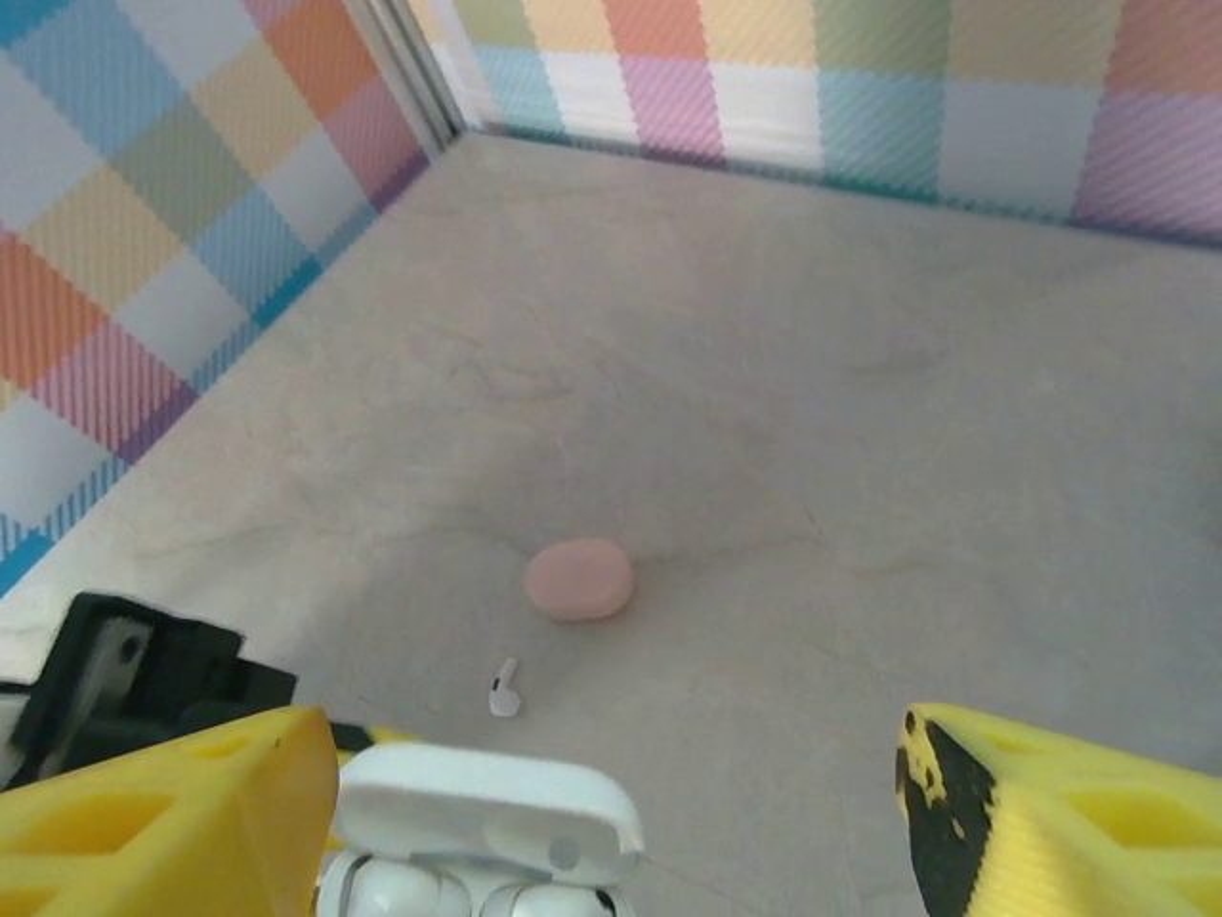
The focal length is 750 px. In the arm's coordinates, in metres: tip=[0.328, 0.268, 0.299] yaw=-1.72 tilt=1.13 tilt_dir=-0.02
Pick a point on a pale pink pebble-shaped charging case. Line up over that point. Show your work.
Pale pink pebble-shaped charging case: pixel (579, 581)
Where the gripper would land: below the picture
Error right in the picture: about -0.086 m
Error up in the picture: about 0.170 m
Picture right, in the arm's axes = (cos(yaw), sin(yaw)) = (cos(-1.72), sin(-1.72)) = (-0.149, -0.989)
Picture up, in the arm's axes = (-sin(yaw), cos(yaw)) = (0.989, -0.149)
Move = error right * picture right + error up * picture up = -0.086 * (-0.149, -0.989) + 0.170 * (0.989, -0.149) = (0.181, 0.060) m
Goal = tip + move = (0.328, 0.268) + (0.181, 0.060) = (0.509, 0.328) m
Length of the move = sqrt(0.181^2 + 0.060^2) = 0.191 m
Lined up to begin with (within 0.02 m)? 0.191 >= 0.02, so no
